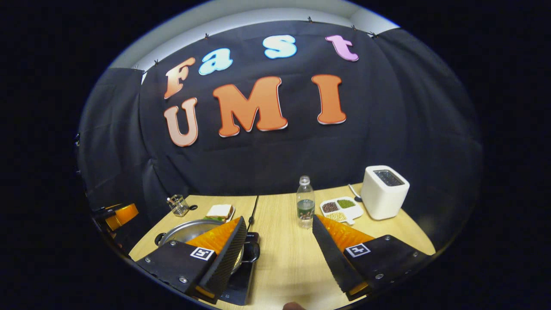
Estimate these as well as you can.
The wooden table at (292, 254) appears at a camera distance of 309 mm.
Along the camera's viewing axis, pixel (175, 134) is 635 mm out.
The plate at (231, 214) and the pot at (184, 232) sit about 234 mm from each other.
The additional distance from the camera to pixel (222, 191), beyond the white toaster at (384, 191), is 436 mm.
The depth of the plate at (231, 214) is 522 mm.
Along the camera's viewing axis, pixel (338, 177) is 714 mm out.
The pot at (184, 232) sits 321 mm from the camera.
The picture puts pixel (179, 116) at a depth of 609 mm.
